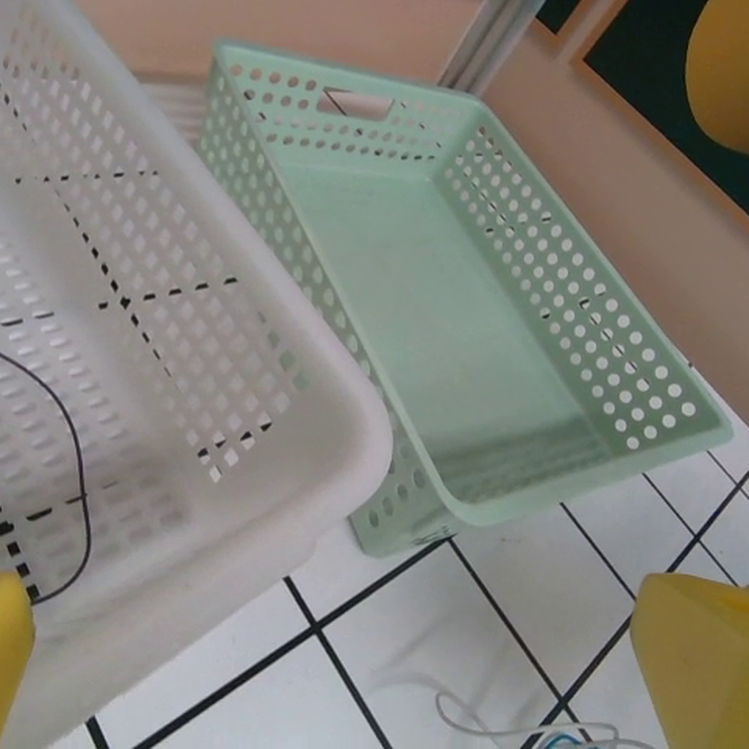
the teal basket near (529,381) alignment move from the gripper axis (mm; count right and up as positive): (150, -134)
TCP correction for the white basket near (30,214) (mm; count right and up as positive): (-162, 4)
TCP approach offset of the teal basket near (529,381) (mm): 342
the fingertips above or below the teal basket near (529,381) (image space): below
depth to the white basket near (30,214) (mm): 334
